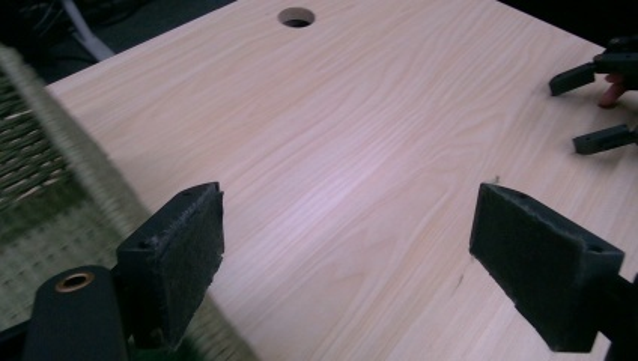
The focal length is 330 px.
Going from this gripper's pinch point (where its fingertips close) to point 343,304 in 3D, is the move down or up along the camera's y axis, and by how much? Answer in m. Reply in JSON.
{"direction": "down", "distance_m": 0.082}

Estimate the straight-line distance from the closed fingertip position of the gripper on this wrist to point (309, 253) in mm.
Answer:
150

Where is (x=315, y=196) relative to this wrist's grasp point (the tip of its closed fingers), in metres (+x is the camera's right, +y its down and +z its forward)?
(-0.013, 0.006, 0.169)

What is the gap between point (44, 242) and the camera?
0.246m

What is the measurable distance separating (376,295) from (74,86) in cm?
36.7

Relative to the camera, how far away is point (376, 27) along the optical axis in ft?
1.398

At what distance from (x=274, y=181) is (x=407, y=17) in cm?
31.4

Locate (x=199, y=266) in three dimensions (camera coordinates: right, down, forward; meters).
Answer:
(-0.030, 0.022, 0.082)

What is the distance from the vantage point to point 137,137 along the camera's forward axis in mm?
308

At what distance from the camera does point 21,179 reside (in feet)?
0.832

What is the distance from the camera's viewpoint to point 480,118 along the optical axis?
34.4 cm

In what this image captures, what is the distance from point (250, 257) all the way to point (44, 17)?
1.822m

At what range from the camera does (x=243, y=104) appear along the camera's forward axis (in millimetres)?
338

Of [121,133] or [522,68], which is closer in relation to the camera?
[121,133]

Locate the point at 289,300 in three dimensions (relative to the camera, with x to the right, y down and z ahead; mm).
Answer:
(-21, 86, 235)

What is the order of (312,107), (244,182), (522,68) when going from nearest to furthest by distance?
(244,182), (312,107), (522,68)

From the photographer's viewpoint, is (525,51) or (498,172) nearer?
(498,172)

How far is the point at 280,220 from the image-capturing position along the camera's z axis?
268 mm

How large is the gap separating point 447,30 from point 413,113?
170 millimetres

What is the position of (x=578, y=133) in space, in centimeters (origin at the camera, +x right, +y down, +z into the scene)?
(27.2, -5.0, 33.9)

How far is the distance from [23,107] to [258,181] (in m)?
0.171

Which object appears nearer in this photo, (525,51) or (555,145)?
(555,145)

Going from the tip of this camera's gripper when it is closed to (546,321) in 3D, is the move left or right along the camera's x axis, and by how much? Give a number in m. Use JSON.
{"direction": "right", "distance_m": 0.040}

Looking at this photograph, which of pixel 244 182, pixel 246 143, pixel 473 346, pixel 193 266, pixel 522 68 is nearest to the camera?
pixel 193 266

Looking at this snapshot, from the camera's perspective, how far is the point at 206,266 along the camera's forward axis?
86 millimetres

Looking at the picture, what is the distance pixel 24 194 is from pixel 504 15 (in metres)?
0.587

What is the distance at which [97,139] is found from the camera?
12.02 inches
